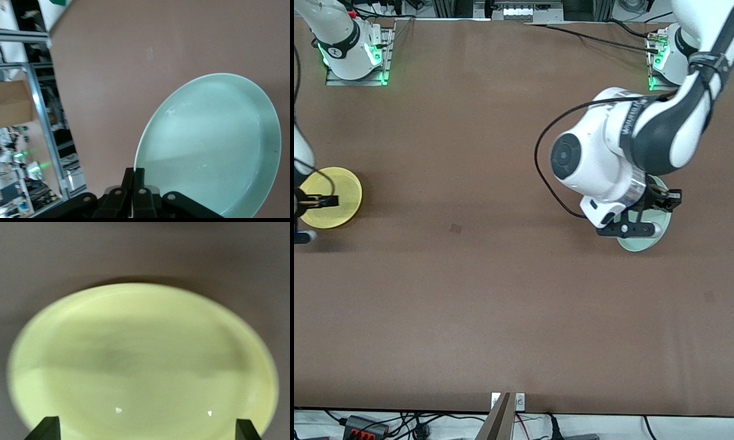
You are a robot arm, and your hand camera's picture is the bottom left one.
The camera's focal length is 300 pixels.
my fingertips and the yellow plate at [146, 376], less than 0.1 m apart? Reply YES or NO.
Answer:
YES
